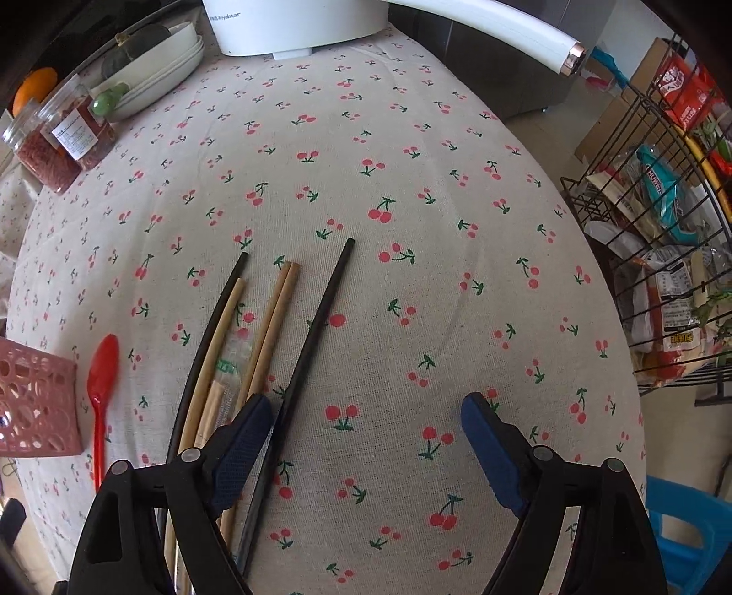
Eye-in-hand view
the loose chopsticks at (274, 330) depth value = 123 mm
the point at (165, 246) / the loose chopsticks at (274, 330) distance = 97 mm
the point at (524, 492) camera range = 60 mm
larger camera distance the point at (524, 389) or the point at (245, 413) = the point at (524, 389)
